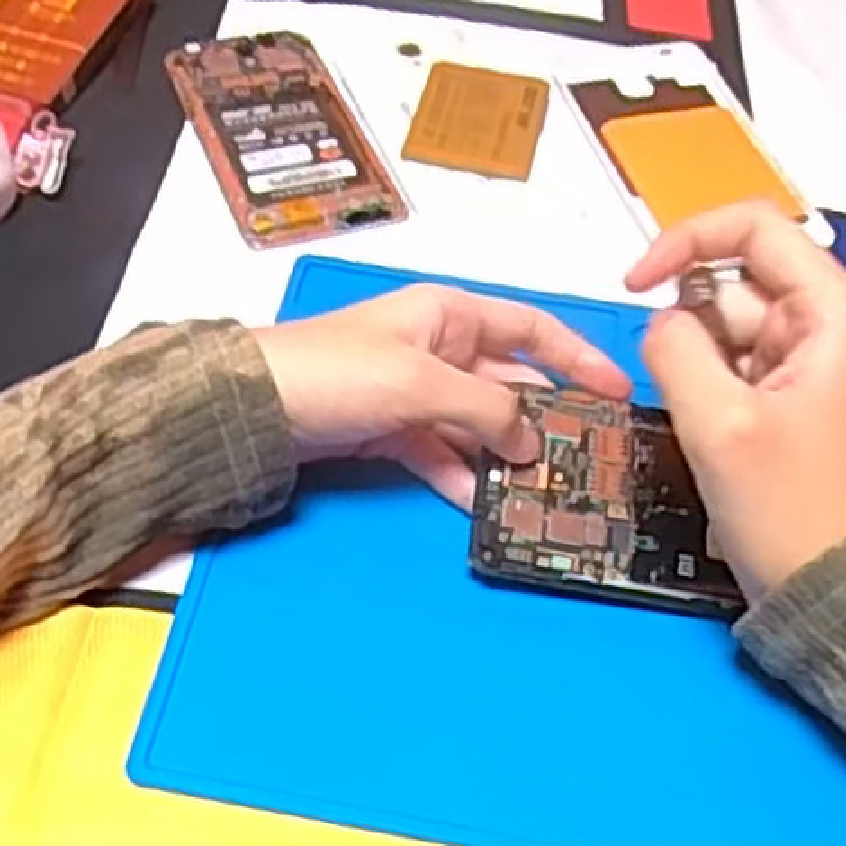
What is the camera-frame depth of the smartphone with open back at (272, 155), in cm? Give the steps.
Edges: (236, 36), (332, 237)
Actual span parallel to the image plane ≈ 9.7 cm
Apparent span = √((332 - 236)² + (237 - 36)²) = 223 px
Focal length ≈ 1180 px
Distance = focal length · actual span / apparent span = 1180 · 9.7 / 223 = 51.3 cm
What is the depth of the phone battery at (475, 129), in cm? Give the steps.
Edges: (415, 107), (541, 134)
Actual span parallel to the image plane ≈ 5.7 cm
Apparent span = √((541 - 415)² + (134 - 107)²) = 129 px
Distance = focal length · actual span / apparent span = 1180 · 5.7 / 129 = 52.1 cm
